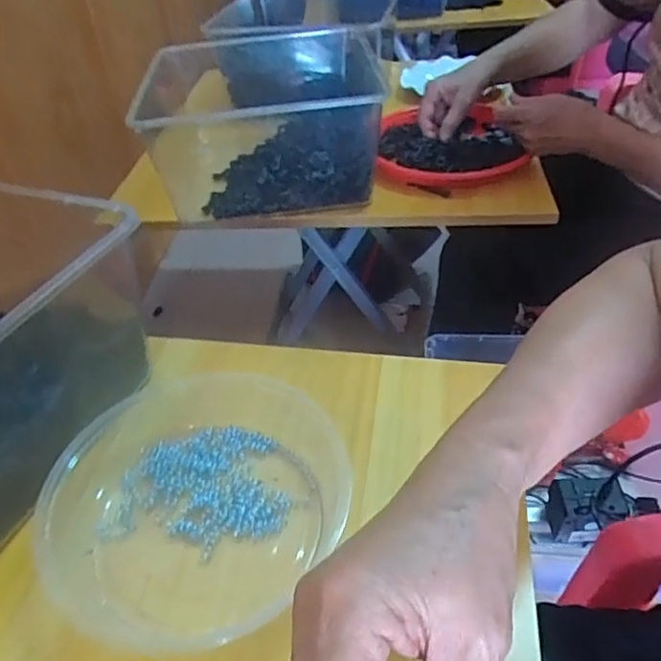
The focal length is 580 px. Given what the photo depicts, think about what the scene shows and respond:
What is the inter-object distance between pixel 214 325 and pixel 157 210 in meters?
0.686

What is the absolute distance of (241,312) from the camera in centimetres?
139.2

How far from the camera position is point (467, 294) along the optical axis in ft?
3.100

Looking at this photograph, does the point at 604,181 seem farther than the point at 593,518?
Yes

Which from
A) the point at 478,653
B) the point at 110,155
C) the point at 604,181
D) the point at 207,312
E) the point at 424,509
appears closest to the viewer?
the point at 478,653

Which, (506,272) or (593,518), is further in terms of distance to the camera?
(506,272)

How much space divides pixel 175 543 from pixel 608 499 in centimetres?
49.0

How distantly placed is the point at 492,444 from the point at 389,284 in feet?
3.531

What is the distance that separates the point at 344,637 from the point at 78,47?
4.188 ft

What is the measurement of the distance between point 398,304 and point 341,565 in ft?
3.772

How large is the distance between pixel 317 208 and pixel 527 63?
439 mm

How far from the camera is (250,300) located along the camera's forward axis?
4.535ft

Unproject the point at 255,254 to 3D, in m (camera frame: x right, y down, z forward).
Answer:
(-0.189, -0.192, 1.456)

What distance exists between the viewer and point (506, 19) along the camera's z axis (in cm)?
142.9

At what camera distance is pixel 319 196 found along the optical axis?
73.1 cm

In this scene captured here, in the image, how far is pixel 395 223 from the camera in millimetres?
730

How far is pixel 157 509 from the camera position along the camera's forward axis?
0.390 meters

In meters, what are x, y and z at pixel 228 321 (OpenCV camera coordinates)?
(-0.248, -0.022, 1.404)

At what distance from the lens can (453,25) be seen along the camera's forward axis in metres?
1.410

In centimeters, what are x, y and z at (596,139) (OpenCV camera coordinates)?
(32.1, -23.1, 69.9)

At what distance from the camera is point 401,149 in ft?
2.721

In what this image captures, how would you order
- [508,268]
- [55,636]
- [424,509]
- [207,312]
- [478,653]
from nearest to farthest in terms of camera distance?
[478,653] → [424,509] → [55,636] → [508,268] → [207,312]

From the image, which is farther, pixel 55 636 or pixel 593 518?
pixel 593 518
